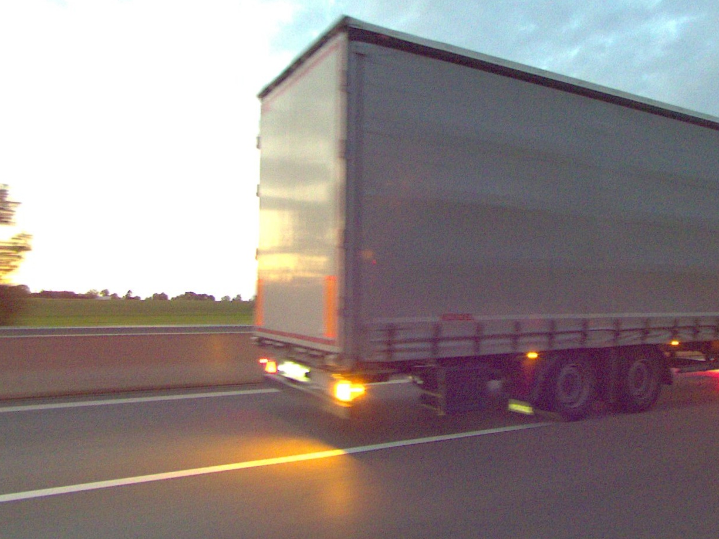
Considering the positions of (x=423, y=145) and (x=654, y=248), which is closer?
(x=423, y=145)

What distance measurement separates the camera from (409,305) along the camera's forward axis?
5695mm

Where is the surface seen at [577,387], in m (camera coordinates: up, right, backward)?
(-1.38, 2.66, -6.91)

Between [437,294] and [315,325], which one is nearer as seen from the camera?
[315,325]

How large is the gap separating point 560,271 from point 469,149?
1.85 meters

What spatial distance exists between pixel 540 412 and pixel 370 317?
8.29ft

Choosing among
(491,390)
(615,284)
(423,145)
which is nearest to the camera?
(423,145)

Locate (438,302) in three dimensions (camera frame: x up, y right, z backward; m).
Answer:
(-0.33, 0.82, -5.92)

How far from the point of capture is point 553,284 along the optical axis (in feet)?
21.7

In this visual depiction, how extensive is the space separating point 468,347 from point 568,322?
157 cm

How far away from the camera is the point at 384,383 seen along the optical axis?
18.6 ft

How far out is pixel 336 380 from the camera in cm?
532

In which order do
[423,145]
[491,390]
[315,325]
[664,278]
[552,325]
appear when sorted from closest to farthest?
[315,325] < [423,145] < [491,390] < [552,325] < [664,278]

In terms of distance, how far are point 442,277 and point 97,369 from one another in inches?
214

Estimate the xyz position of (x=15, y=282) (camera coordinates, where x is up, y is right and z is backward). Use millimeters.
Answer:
(-644, -16428, -28070)

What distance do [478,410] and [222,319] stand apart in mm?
3038

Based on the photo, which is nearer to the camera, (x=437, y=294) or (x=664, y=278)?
(x=437, y=294)

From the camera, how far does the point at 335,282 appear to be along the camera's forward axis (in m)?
5.37

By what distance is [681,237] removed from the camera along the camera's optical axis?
7.86 metres

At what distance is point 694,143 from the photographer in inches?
314

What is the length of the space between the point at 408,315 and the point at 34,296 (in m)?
28.2

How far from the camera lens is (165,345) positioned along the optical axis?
181 inches

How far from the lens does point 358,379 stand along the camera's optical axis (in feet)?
17.6
